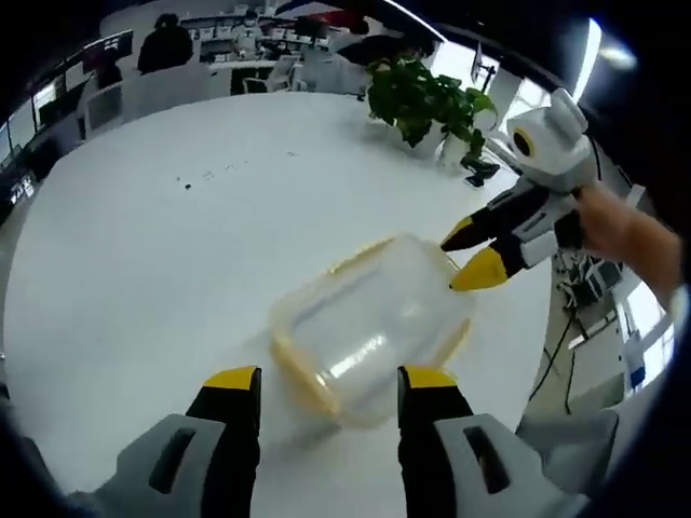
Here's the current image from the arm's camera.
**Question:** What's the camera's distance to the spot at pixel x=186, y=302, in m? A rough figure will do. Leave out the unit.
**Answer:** 0.19

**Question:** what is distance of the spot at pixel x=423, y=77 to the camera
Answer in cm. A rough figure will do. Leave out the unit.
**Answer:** 41

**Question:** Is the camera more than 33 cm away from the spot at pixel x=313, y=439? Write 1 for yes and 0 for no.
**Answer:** 0

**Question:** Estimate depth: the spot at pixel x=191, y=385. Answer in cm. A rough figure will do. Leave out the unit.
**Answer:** 14

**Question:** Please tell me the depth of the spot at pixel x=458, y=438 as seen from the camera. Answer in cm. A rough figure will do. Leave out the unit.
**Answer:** 5

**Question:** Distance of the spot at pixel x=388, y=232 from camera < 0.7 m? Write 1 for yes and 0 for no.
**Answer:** 1

